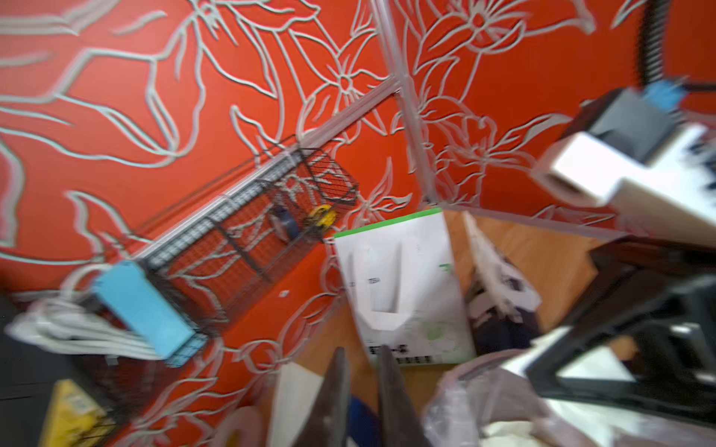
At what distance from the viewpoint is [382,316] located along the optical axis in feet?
1.30

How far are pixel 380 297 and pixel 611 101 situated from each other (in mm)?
393

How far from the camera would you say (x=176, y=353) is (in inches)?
13.55

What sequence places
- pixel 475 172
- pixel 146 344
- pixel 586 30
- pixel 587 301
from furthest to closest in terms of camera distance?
1. pixel 475 172
2. pixel 586 30
3. pixel 146 344
4. pixel 587 301

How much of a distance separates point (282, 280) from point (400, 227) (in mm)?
345

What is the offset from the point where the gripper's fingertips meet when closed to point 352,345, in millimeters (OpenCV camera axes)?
(-22, 234, 496)

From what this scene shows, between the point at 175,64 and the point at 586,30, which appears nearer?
the point at 175,64

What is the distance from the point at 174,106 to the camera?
1.362 feet

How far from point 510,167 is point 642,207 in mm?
632

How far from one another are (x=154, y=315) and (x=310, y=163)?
1.279 feet

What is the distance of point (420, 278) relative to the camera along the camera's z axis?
426mm

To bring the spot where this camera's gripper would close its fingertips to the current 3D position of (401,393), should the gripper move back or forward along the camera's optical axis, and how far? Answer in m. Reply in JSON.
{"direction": "back", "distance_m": 0.025}

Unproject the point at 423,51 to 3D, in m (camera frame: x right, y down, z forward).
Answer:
(0.157, -0.401, 0.650)

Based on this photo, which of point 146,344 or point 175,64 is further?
point 175,64

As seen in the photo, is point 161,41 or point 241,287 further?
point 241,287

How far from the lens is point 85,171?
361 millimetres

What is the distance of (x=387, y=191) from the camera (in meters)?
0.80

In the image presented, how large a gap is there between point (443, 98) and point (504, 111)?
0.527ft

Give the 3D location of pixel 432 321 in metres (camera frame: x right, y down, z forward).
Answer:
(0.120, 0.170, 0.432)

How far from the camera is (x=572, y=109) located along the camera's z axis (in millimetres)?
518

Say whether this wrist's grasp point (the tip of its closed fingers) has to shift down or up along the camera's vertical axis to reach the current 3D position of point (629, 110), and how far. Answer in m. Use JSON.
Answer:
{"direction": "up", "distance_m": 0.095}

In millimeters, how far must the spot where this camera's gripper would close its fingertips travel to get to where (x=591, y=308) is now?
131

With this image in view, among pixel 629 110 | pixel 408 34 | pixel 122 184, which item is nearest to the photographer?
pixel 629 110

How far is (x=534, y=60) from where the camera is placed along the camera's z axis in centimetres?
51.0

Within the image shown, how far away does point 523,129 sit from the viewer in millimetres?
603

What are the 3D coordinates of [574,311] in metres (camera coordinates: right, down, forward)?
(0.120, 0.050, 0.142)
